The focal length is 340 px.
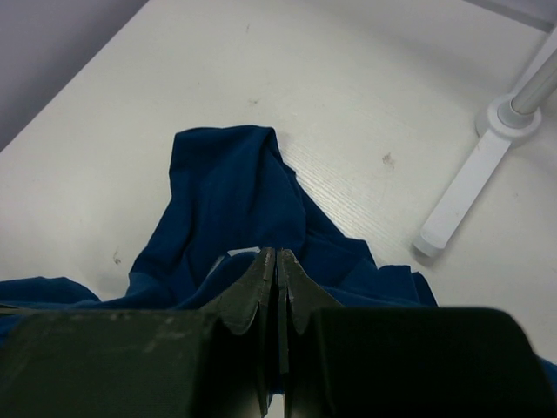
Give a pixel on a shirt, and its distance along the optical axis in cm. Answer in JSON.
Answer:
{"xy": [239, 192], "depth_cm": 39.1}

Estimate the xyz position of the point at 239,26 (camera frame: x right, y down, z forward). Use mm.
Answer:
(-54, -275, 518)

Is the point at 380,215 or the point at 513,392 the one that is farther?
the point at 380,215

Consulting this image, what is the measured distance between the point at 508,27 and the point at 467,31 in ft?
0.161

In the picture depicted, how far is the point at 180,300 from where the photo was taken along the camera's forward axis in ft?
1.243

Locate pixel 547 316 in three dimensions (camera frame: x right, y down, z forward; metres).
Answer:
(0.267, 0.107, 0.332)

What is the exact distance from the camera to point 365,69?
0.456 meters

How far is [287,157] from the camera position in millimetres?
435

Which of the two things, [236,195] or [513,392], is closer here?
[513,392]

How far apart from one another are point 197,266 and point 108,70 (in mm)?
361

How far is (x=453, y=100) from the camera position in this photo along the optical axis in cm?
42.1

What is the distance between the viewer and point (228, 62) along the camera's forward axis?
1.637ft

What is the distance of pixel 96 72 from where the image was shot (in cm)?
53.8

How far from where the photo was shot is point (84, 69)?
0.544 metres

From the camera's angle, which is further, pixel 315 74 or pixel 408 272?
pixel 315 74

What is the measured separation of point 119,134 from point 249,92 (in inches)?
7.73

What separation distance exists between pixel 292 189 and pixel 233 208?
0.232ft

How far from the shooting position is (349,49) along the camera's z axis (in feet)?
1.546
